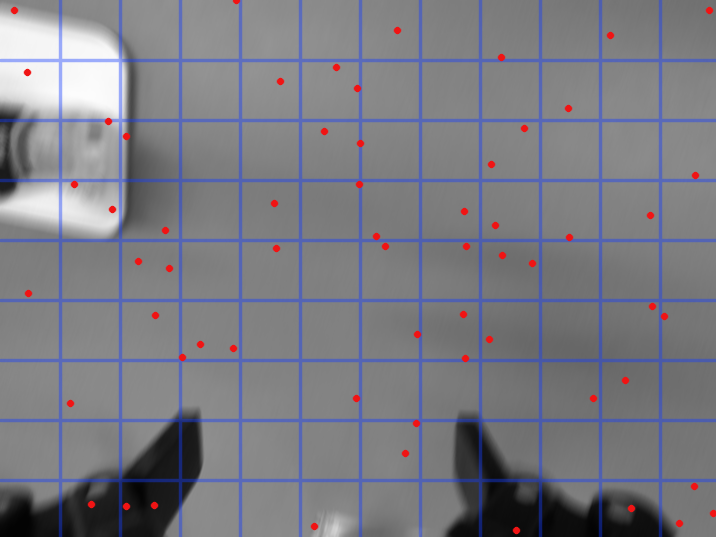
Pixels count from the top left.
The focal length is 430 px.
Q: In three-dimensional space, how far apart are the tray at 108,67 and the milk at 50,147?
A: Approx. 11.0 cm
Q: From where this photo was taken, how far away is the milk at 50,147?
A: Approx. 41.6 cm
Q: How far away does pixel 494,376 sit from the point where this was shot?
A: Approx. 55.7 cm
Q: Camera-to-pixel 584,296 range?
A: Approx. 51.6 cm
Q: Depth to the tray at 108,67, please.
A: Approx. 45.7 cm
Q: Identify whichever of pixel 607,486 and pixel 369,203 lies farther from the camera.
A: Pixel 607,486
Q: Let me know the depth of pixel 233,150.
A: Approx. 48.4 cm
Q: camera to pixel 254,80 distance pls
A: Approx. 45.9 cm
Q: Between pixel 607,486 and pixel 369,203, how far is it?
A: Approx. 51.8 cm
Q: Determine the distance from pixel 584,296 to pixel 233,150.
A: Approx. 44.5 cm
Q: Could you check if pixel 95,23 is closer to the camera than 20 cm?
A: No
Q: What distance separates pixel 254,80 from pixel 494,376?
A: Approx. 45.4 cm
